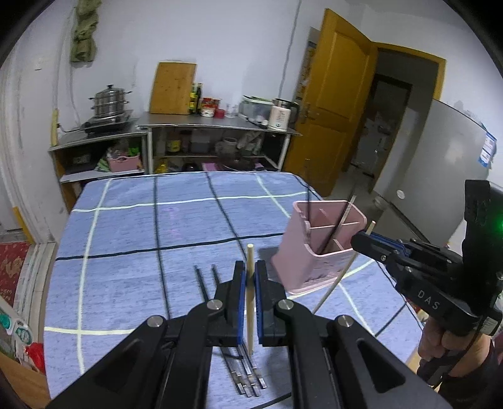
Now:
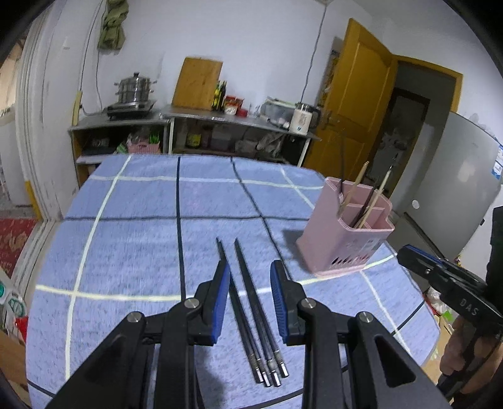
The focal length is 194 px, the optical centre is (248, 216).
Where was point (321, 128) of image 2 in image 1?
[300, 122]
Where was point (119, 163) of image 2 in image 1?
[99, 191]
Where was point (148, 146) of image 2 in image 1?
[128, 158]
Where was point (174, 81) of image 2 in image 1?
[149, 88]
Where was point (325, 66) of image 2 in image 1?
[302, 58]
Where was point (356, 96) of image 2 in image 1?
[336, 87]
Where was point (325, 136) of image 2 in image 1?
[305, 129]
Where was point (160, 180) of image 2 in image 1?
[139, 207]
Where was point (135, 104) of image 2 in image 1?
[112, 118]
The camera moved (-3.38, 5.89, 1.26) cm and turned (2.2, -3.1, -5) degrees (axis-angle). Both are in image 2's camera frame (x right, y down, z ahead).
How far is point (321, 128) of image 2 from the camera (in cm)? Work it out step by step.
Match in image 1: (300, 122)
Lens distortion: too large to triangulate
Depth by eye ≈ 143.0 cm
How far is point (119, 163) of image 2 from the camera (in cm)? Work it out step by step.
Match in image 1: (99, 191)
Lens distortion: too large to triangulate
Depth by eye ≈ 45.1 cm
